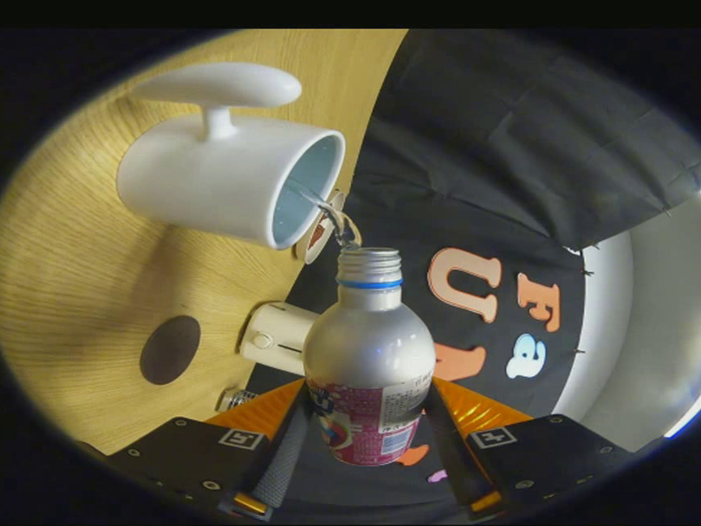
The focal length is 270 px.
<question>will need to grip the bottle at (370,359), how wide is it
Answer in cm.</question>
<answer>5.8</answer>
